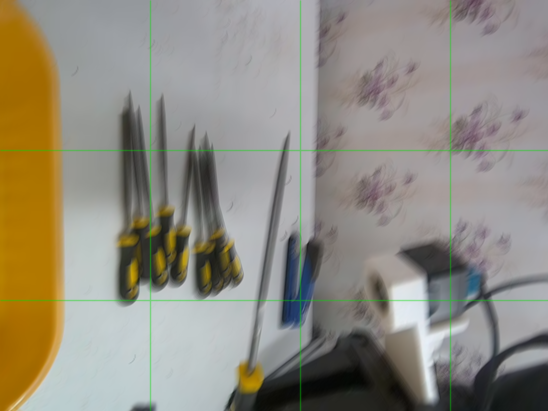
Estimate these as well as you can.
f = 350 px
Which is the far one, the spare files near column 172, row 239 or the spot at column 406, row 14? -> The spot at column 406, row 14 is more distant.
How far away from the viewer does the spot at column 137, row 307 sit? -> I'd say 37.6 cm.
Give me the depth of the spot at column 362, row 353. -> Maybe 21.4 cm.
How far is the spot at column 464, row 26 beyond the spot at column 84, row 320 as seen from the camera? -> Around 35.5 cm deeper.
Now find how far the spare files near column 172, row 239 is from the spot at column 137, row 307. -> The distance is about 7.7 cm.
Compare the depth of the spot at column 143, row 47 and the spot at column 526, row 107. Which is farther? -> That's the spot at column 526, row 107.
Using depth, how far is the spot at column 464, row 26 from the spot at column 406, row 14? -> Roughly 12.0 cm in a straight line.
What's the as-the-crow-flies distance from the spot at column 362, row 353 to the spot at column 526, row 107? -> I get 63.2 cm.
